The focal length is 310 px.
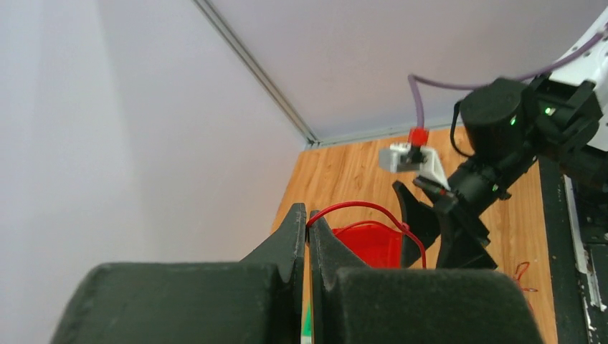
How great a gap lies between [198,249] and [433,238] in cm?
57.7

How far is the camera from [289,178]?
1075mm

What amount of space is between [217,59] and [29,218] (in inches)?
22.44

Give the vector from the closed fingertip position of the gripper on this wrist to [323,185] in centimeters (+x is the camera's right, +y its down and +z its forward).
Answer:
(4.3, 1.5, 82.2)

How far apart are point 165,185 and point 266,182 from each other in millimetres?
332

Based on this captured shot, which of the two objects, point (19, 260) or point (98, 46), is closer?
point (19, 260)

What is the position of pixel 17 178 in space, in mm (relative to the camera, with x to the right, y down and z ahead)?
(-487, 6, 511)

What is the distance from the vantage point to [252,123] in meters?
0.952

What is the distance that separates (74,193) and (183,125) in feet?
0.926

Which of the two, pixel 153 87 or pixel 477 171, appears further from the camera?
pixel 153 87

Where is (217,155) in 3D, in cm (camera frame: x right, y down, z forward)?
(-25.0, -5.5, 84.1)

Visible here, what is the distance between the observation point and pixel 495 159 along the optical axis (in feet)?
1.122

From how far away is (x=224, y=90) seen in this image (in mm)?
874

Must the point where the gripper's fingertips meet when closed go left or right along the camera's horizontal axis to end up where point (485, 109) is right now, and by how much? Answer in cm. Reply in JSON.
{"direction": "right", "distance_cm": 18.4}

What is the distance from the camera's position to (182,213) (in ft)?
2.446

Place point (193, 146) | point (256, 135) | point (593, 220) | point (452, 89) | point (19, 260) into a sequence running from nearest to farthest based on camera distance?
point (19, 260) < point (593, 220) < point (193, 146) < point (452, 89) < point (256, 135)

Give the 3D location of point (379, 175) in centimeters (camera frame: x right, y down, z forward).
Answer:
(19.8, 0.0, 87.7)

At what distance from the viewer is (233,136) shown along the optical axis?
0.889 metres

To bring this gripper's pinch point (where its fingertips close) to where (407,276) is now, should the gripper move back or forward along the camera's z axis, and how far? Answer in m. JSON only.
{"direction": "back", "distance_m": 0.115}

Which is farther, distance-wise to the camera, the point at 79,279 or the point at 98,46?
the point at 98,46

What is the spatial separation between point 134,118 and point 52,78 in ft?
0.498

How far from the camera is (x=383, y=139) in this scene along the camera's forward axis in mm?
955

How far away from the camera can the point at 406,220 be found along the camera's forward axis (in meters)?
0.416

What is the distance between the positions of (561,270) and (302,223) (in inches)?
24.60

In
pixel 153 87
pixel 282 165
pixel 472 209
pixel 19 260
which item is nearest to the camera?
pixel 472 209

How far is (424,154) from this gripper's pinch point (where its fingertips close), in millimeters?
235

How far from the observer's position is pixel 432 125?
954 millimetres
